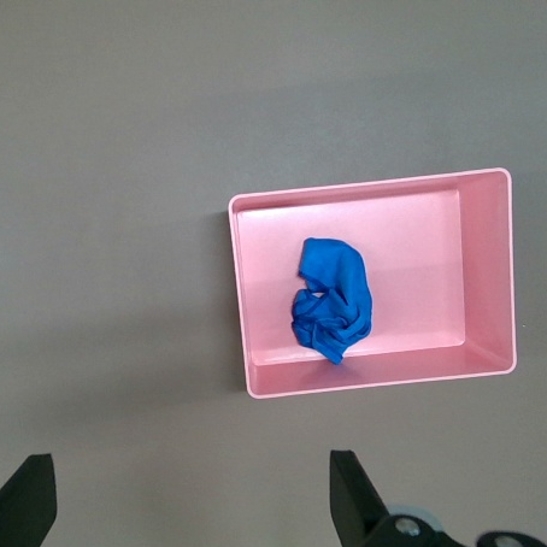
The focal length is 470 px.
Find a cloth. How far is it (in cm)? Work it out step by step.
Pixel: (331, 310)
Opposite edges: (325, 355), (344, 242)
Apparent size = √((344 − 325)² + (355 − 242)²) = 115 px
Actual size ≈ 15.3 cm
Distance = focal length × actual size ÷ apparent size = 470 × 15.3 ÷ 115 = 62.5 cm
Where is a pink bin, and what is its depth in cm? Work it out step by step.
Pixel: (433, 235)
Opposite edges: (239, 297), (512, 269)
Apparent size = √((512 − 239)² + (297 − 269)²) = 274 px
Actual size ≈ 33.6 cm
Distance = focal length × actual size ÷ apparent size = 470 × 33.6 ÷ 274 = 57.6 cm
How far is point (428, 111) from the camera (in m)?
0.603
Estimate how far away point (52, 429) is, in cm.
67.3
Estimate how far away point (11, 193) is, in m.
0.628
